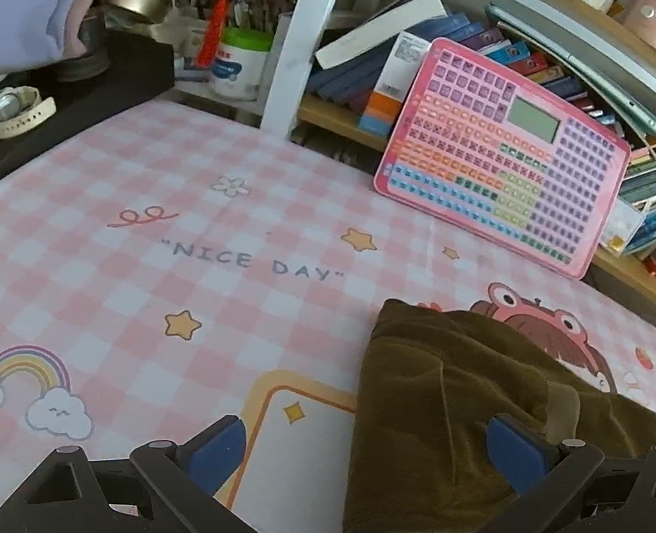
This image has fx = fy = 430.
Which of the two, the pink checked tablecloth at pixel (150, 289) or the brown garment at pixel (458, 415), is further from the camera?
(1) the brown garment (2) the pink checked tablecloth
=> (2)
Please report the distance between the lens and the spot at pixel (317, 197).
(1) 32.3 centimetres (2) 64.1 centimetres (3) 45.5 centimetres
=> (3)
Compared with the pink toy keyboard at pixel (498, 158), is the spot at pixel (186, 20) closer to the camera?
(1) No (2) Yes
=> (1)
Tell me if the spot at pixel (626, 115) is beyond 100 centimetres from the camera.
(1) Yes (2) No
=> (2)
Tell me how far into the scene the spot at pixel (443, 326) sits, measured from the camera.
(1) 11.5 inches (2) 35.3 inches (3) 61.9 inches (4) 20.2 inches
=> (1)
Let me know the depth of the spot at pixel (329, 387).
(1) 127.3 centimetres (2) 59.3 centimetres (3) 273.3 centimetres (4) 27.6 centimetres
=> (4)
